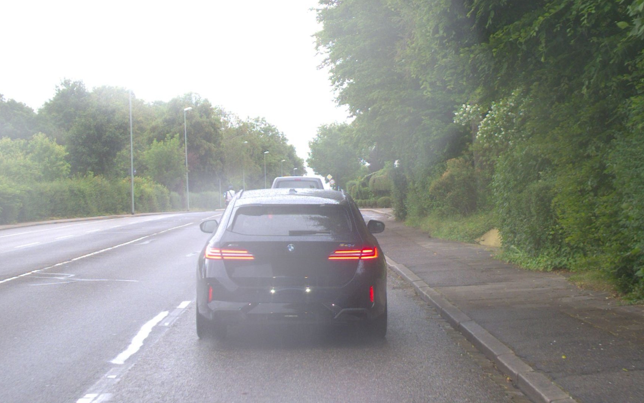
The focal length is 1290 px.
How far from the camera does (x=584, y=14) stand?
1231 cm

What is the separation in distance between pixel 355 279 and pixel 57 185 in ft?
227

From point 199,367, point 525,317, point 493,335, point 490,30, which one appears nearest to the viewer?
point 199,367

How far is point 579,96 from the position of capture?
14.7 meters

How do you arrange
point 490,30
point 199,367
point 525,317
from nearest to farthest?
point 199,367 → point 525,317 → point 490,30

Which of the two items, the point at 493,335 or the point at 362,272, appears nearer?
the point at 362,272

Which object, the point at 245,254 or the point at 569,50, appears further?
the point at 569,50

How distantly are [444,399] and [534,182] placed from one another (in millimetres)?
14105

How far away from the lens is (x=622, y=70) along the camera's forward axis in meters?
13.1

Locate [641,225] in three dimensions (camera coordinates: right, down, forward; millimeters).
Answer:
(3200, 235, 12954)

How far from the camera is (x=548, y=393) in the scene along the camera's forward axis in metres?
9.23

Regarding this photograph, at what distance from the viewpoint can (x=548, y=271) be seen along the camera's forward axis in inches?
815

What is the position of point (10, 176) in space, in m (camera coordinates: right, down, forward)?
(-16.89, -1.36, 70.05)

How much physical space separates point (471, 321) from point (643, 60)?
326cm

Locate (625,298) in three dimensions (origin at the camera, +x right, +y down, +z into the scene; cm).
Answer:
(357, 113, 1522)

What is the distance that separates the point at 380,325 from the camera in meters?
11.7

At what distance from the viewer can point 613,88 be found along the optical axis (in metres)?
13.1

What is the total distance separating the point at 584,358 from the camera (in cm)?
1050

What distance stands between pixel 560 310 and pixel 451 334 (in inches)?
70.3

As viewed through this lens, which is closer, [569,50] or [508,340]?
[508,340]

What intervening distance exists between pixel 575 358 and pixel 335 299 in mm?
2238

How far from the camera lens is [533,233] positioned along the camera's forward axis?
22.2m

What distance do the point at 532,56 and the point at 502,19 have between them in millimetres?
1328
